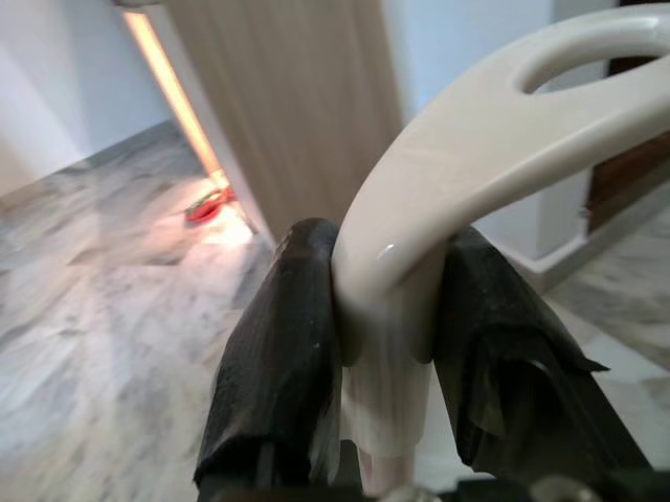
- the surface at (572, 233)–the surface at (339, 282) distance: 104 cm
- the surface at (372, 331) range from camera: 7 cm
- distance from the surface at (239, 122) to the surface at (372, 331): 95 cm
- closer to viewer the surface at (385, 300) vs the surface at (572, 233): the surface at (385, 300)
